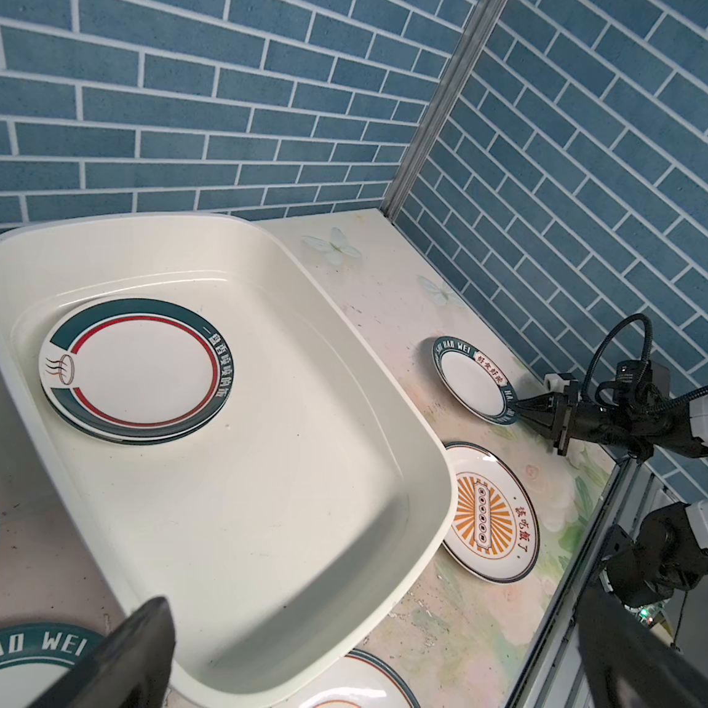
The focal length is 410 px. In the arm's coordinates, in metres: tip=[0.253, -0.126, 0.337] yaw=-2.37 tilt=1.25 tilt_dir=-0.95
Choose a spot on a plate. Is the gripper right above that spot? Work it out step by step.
Plate: at (133, 360)
Spot straight below the gripper: below the image
Gap right in the image ≈ -0.143 m
Gap up in the image ≈ 0.288 m
Image right, in the arm's axes = (cos(yaw), sin(yaw)) = (cos(-2.37), sin(-2.37)) = (-0.717, -0.697)
Image up, in the arm's axes = (-sin(yaw), cos(yaw)) = (0.697, -0.717)
Move = gap right × image right + gap up × image up = -0.143 × (-0.717, -0.697) + 0.288 × (0.697, -0.717) = (0.303, -0.107) m
New position = tip + move = (0.253, -0.126) + (0.303, -0.107) = (0.556, -0.233) m
Length of the move = √(0.303² + (-0.107)²) = 0.321 m
Lined up (within 0.02 m)? 0.321 ≥ 0.02, so no
